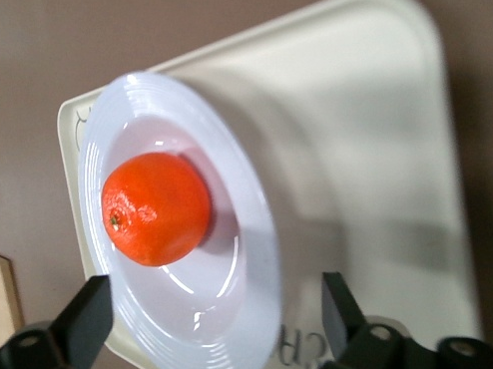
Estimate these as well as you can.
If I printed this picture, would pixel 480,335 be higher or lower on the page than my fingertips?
Lower

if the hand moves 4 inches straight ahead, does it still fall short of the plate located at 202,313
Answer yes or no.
Yes

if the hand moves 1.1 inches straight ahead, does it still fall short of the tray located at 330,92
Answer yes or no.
Yes

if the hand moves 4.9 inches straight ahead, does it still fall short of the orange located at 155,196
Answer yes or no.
No

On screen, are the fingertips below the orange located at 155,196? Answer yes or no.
Yes

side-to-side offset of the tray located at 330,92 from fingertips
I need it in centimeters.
Right by 5.7 centimeters

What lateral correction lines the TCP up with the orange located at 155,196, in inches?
Left by 1.8 inches

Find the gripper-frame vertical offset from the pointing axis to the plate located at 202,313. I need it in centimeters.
Down by 8.9 centimeters

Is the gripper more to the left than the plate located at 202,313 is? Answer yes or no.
No

